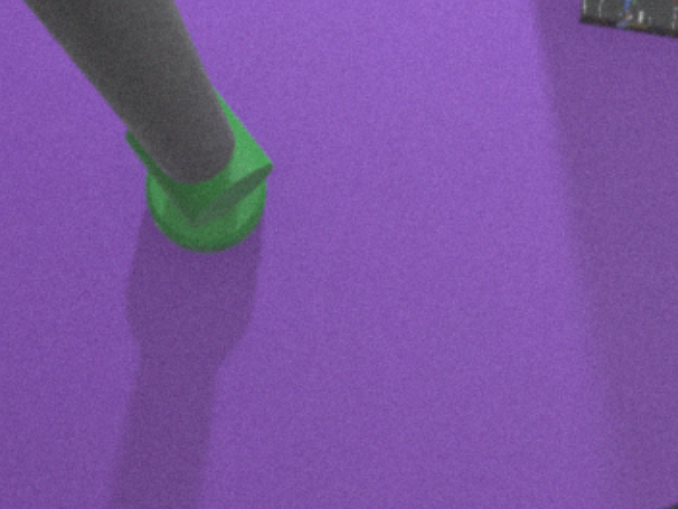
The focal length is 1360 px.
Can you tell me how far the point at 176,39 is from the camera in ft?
1.74

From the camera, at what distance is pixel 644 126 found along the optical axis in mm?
960

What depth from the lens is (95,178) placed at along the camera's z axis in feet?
3.06

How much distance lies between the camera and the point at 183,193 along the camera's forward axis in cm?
78.4

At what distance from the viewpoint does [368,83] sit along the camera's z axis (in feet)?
3.13
